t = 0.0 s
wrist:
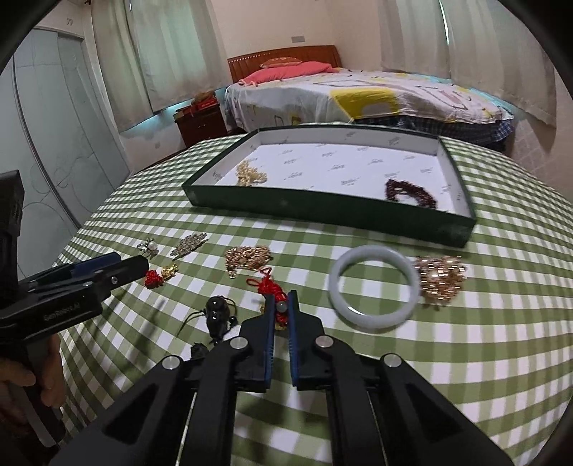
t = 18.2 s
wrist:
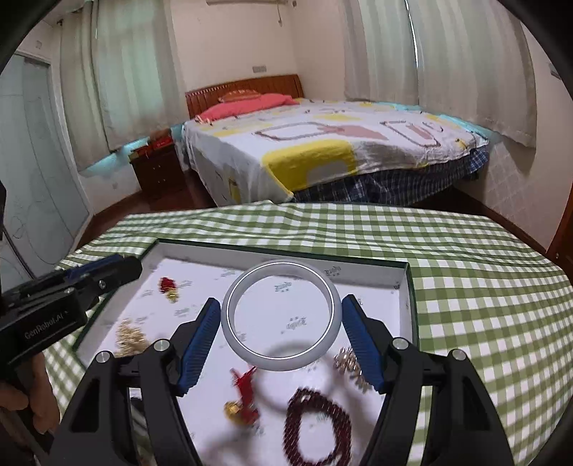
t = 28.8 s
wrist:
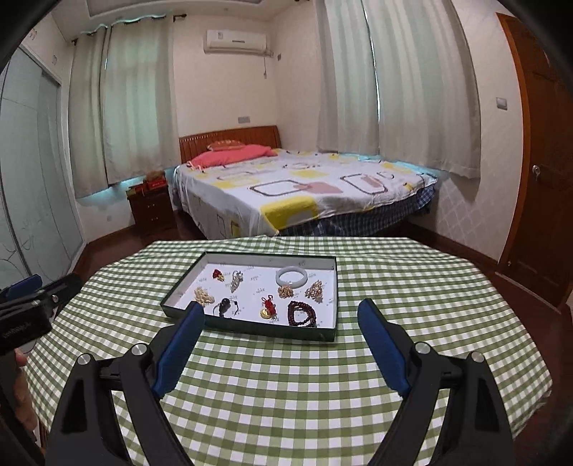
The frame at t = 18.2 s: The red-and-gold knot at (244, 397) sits 14cm from the camera.
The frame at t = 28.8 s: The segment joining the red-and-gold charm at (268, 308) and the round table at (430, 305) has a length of 32cm.
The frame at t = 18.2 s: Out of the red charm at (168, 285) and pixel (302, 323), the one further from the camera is the red charm at (168, 285).
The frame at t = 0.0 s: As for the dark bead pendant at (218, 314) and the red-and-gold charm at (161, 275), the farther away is the red-and-gold charm.
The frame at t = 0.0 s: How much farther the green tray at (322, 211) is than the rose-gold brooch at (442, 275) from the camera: 7cm.
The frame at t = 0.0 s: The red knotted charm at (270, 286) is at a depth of 14cm.
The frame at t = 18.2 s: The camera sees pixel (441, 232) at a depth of 29cm.
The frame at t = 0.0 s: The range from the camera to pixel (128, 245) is 26cm.
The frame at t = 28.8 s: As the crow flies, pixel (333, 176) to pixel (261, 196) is 52cm.
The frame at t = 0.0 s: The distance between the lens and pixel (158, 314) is 17cm.
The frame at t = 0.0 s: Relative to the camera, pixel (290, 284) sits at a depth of 17cm.
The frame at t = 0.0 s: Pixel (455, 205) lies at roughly 18cm from the camera.
